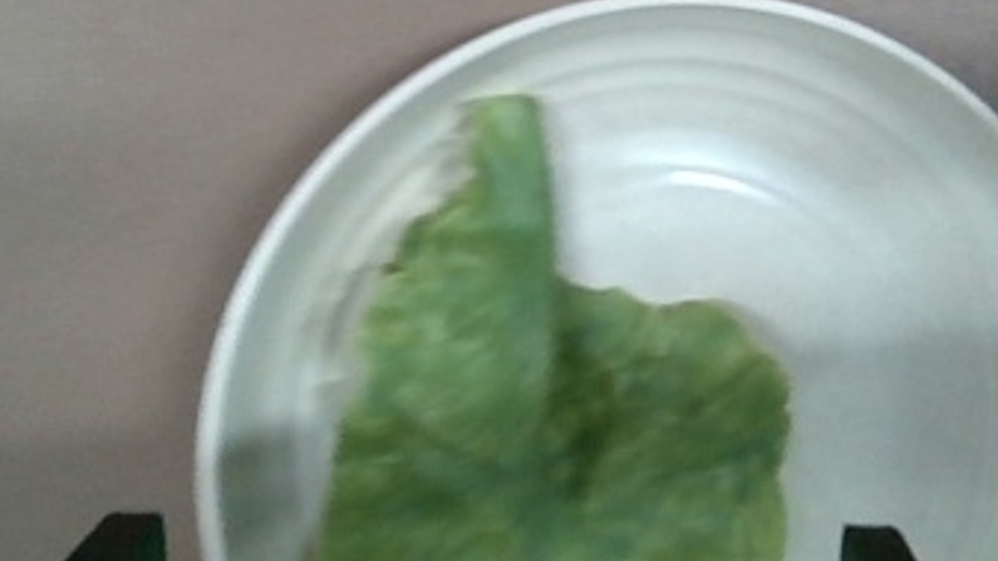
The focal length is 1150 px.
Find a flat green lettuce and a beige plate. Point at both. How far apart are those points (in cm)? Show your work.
Flat green lettuce: pixel (550, 521), depth ≈ 24.7 cm
Beige plate: pixel (922, 281), depth ≈ 26.2 cm
Difference in the image plane ≈ 9.8 cm
Depth difference = 26.2 − 24.7 = 1.5 cm
Straight-line distance = √(difference in the image plane² + depth difference²) = √(9.8² + 1.5²) = 9.9 cm
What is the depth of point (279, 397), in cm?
24.0
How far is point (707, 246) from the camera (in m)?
0.259
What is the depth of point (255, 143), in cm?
24.9
